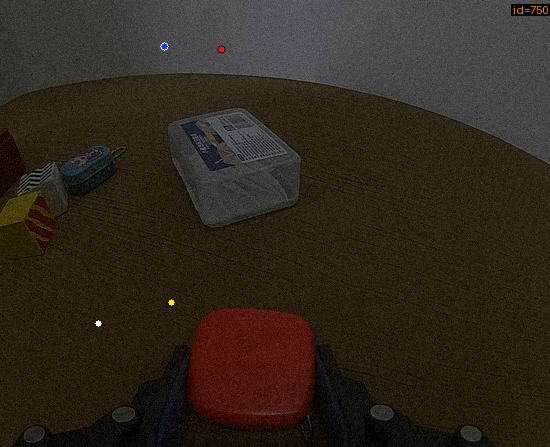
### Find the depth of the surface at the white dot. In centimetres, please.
13.1

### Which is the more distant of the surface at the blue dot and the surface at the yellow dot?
surface at the blue dot

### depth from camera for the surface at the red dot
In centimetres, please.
40.0

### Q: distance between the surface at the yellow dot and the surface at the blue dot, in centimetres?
43.6

